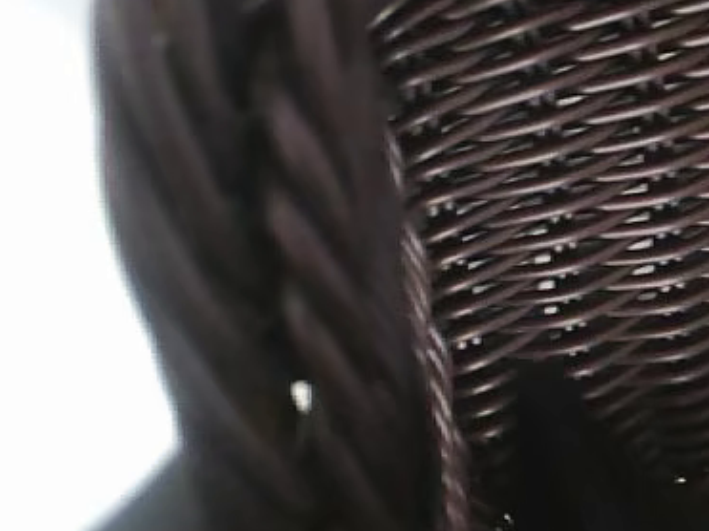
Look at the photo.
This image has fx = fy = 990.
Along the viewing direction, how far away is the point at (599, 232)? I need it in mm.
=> About 202 millimetres.
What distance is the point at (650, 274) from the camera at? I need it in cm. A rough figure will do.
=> Estimated at 21 centimetres.
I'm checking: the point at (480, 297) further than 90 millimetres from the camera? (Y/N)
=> Y
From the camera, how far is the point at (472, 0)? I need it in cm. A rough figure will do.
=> 18 centimetres, roughly.
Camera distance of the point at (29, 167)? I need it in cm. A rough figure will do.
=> The point at (29, 167) sits about 18 centimetres away.
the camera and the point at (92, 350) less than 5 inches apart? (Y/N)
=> N
